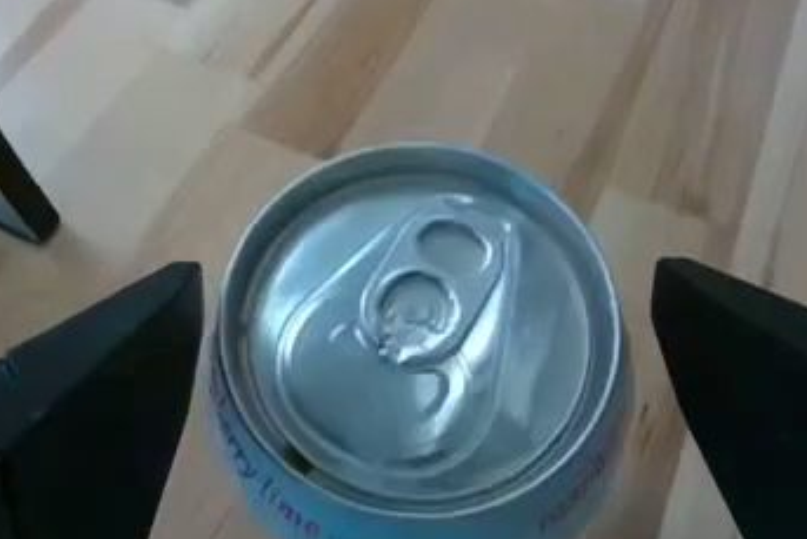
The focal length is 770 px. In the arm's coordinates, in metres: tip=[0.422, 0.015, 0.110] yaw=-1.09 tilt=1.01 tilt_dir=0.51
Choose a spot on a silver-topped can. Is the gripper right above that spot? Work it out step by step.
Silver-topped can: pixel (419, 368)
Spot straight below the gripper: (435, 297)
Offset right in the image ~ -0.002 m
Offset up in the image ~ -0.011 m
Image right, in the arm's axes = (cos(yaw), sin(yaw)) = (cos(-1.09), sin(-1.09)) = (0.462, -0.887)
Image up, in the arm's axes = (-sin(yaw), cos(yaw)) = (0.887, 0.462)
Move = offset right * image right + offset up * image up = -0.002 * (0.462, -0.887) + (-0.011) * (0.887, 0.462) = (-0.011, -0.003) m
Goal = tip + move = (0.422, 0.015) + (-0.011, -0.003) = (0.411, 0.012) m
Distance to move = sqrt((-0.011)**2 + (-0.003)**2) = 0.011 m
Lined up (within 0.02 m)? 0.011 < 0.02, so yes
